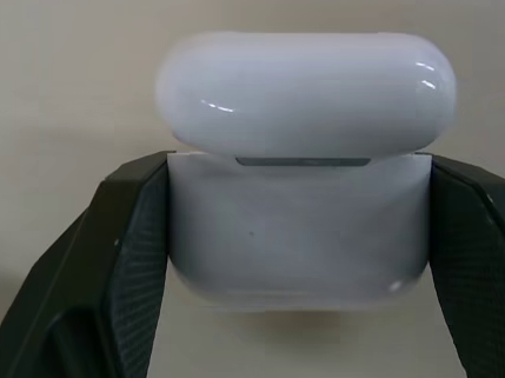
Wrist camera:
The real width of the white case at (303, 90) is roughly 4.8 cm.
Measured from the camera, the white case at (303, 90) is 7.1 cm away.
